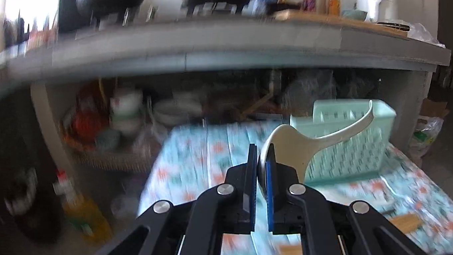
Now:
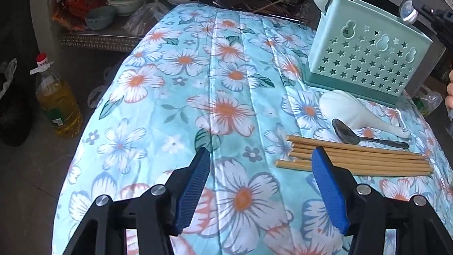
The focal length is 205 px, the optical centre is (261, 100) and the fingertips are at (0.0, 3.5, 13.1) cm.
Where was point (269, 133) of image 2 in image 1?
[261, 245]
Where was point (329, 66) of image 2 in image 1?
[306, 174]
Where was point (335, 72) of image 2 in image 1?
[313, 176]
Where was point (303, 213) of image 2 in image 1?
out of view
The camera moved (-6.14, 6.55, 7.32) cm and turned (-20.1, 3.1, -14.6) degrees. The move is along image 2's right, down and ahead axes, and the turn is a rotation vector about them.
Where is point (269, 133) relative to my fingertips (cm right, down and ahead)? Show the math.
Match in image 1: (261, 245)
Lens distortion: too large to triangulate
Depth: about 20.7 cm
Right of the camera = (x - centre x) * depth / focal length = (269 - 261) * 20.7 / 205 = 0.8 cm
Down from the camera = (y - centre y) * depth / focal length = (133 - 100) * 20.7 / 205 = 3.3 cm
From the fingertips = (right, down, depth) - fingertips = (0.8, 3.3, 20.7) - (0.0, 3.5, 13.1) = (0.8, -0.2, 7.6) cm
If I closed now, would that point be between the fingertips? no
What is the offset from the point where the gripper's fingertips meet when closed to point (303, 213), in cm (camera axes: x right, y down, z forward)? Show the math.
Match in image 1: out of view, so can't triangulate
Depth: about 14.2 cm
Right of the camera: about 3.3 cm
Down from the camera: about 8.9 cm
From the fingertips = (right, down, depth) - fingertips = (3.3, 8.9, 14.2) - (0.0, 3.5, 13.1) = (3.3, 5.4, 1.1) cm
If I closed now, would that point be between the fingertips? no
